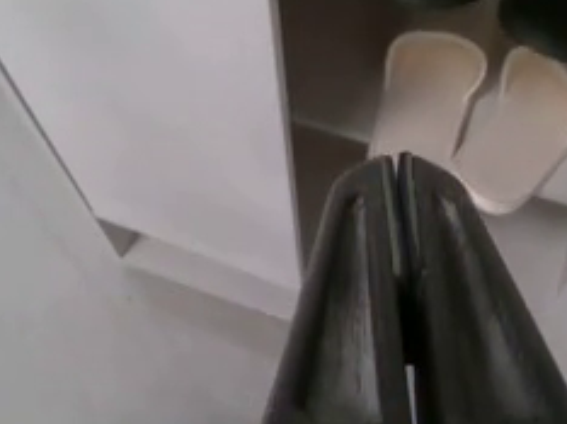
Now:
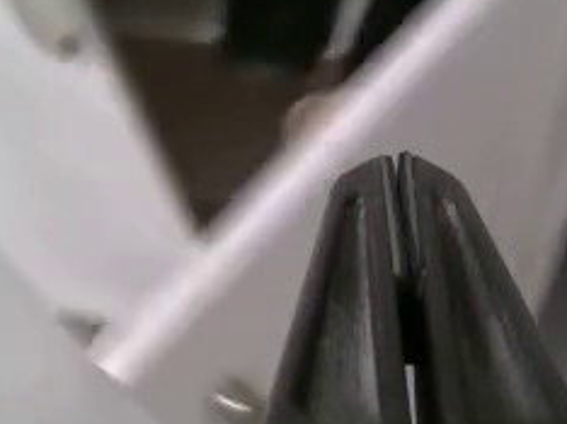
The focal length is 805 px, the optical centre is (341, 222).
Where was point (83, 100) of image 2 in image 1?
[225, 0]
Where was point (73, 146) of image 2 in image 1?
[194, 48]
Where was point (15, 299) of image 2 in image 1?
[49, 199]
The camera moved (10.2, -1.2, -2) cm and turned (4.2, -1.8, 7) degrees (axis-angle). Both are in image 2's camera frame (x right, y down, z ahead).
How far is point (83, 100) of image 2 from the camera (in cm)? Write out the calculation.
Same point in image 1: (225, 0)
Lens distortion: small
With the camera's turn undone = (225, 0) rotated by (-4.2, 1.8, -7) degrees = (230, 77)
Shift in x = 230 - 83 = 147 px
Pixels from centre = 230 - 341 = -111 px
Depth = (focal length * move right - pixels from centre * move ahead) / shift = (805 * 10.2 - (-111) * (-2)) / 147 = (8211 - 222) / 147 = 7989 / 147 = 54.3 cm
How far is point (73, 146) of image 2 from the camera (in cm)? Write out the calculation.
Same point in image 1: (194, 48)
Lens distortion: small
With the camera's turn undone = (194, 48) rotated by (-4.2, 1.8, -7) degrees = (205, 127)
Shift in x = 205 - 73 = 132 px
Pixels from centre = 205 - 341 = -136 px
Depth = (focal length * move right - pixels from centre * move ahead) / shift = (805 * 10.2 - (-136) * (-2)) / 132 = (8211 - 272) / 132 = 7939 / 132 = 60.1 cm
